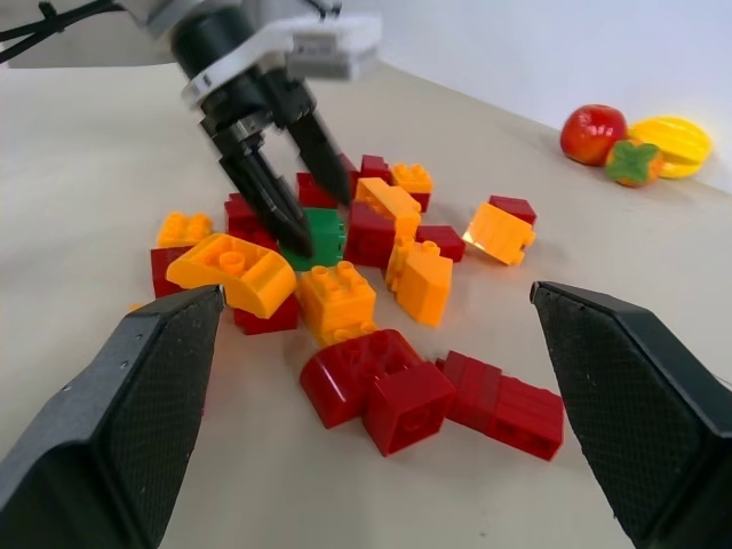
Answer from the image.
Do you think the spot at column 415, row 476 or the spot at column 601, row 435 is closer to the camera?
the spot at column 601, row 435
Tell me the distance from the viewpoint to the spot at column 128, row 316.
approximately 7.5 cm
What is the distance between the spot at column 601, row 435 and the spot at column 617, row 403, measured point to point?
approximately 0.8 cm
